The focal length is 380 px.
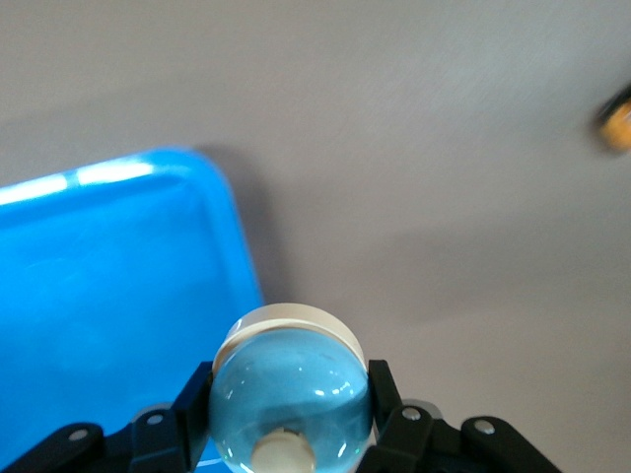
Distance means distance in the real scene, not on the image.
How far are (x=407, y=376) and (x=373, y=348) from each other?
0.117 feet

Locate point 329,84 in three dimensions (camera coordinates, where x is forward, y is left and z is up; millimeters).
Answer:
(241, -8, 97)

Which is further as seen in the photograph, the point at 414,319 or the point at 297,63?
the point at 414,319

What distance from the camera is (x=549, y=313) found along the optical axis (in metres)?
0.273

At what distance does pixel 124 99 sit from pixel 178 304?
143 mm

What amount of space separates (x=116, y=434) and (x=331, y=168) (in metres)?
0.188

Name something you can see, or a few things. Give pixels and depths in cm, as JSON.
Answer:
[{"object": "tray", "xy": [98, 296], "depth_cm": 27.2}, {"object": "glossy bell", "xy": [291, 393], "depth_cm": 11.7}]

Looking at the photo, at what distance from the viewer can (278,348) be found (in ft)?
0.409

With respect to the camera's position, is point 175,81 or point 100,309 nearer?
point 175,81

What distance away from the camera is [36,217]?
0.830 ft

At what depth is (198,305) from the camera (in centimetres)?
27.1

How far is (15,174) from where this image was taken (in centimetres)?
25.7

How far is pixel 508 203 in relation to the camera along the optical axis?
25.5 centimetres

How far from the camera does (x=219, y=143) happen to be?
250 millimetres

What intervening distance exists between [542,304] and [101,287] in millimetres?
316

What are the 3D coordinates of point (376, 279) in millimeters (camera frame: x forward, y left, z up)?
(270, -41, -29)

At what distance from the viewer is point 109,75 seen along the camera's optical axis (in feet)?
0.795

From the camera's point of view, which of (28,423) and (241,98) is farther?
(28,423)
